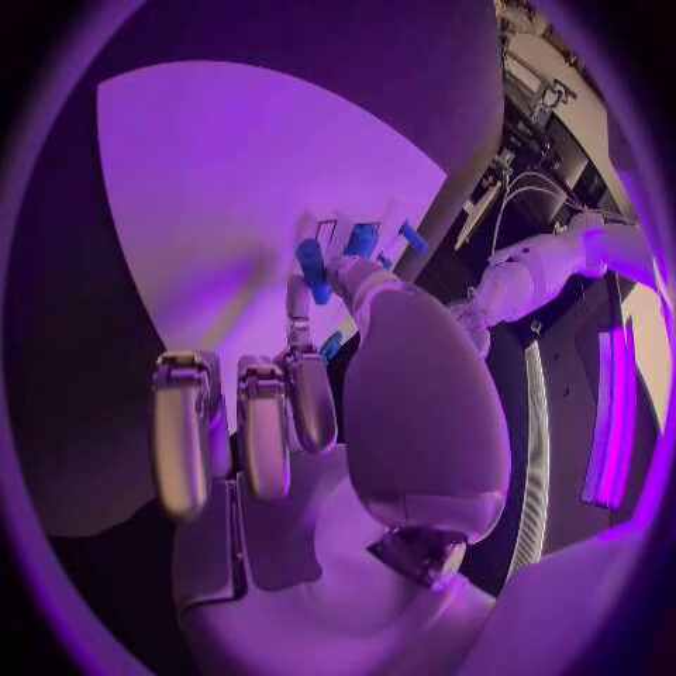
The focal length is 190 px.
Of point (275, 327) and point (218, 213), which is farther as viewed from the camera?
point (275, 327)

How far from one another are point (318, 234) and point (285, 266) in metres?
0.034

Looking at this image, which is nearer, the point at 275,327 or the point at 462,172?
the point at 275,327

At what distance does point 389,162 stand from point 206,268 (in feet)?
0.531

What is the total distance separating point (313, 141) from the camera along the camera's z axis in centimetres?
8.5

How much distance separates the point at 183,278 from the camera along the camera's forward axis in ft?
0.269

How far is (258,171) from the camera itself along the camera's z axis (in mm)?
77

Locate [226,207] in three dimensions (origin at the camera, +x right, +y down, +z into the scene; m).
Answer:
(-0.054, -0.052, 0.078)

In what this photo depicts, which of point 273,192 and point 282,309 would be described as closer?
point 273,192

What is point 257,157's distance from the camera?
0.072m

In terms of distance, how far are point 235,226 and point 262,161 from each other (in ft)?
0.104

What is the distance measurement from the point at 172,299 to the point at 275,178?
3.12 inches

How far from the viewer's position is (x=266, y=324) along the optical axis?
17.3 centimetres

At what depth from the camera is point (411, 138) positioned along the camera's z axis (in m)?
0.131

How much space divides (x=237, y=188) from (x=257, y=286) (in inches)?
2.53

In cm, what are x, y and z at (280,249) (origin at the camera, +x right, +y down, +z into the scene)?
(-3.7, -5.0, 12.7)

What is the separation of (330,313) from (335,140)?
0.635 ft

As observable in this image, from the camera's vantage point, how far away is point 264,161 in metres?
0.076

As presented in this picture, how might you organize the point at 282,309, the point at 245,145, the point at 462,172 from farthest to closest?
the point at 462,172
the point at 282,309
the point at 245,145

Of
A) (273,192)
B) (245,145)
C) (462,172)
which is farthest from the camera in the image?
(462,172)

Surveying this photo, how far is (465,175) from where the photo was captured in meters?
0.300

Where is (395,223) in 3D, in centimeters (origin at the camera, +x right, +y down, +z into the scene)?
(8.3, -12.0, 22.5)

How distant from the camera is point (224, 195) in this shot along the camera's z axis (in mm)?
73
